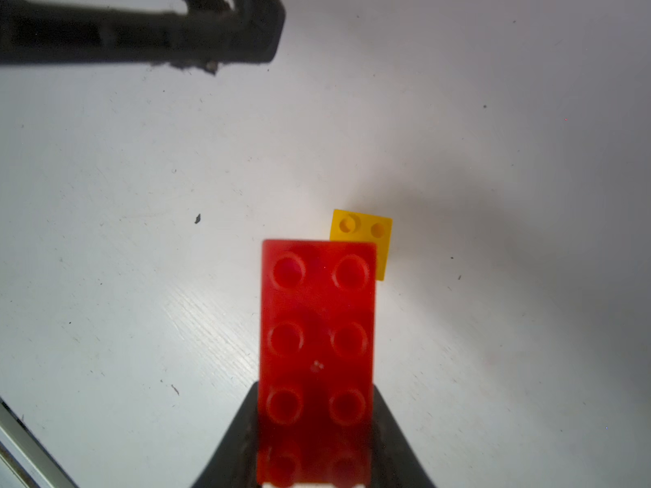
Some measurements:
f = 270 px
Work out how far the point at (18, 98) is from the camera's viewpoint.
22.7 centimetres

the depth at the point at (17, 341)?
22.4 centimetres

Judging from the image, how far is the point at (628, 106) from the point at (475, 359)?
21.7 centimetres

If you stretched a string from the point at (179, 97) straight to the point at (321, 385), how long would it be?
24.8 centimetres

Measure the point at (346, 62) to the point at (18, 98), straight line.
29.1 centimetres

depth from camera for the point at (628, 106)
22.4 centimetres

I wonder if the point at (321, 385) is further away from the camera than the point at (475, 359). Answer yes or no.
No

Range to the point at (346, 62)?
22.5 centimetres

